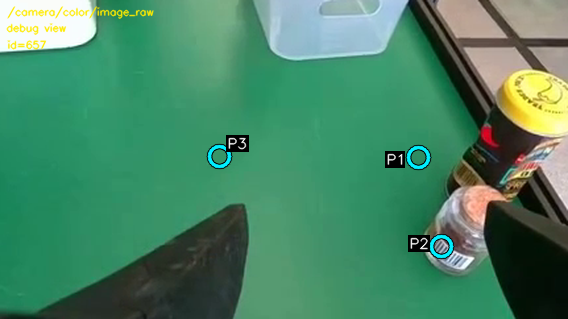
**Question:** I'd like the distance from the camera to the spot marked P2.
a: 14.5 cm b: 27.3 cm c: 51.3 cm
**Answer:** b

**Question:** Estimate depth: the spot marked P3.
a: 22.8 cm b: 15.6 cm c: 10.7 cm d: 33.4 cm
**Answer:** d

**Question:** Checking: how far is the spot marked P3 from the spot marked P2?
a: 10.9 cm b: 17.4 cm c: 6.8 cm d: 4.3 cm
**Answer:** b

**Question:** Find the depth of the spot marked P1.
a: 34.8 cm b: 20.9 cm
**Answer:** a

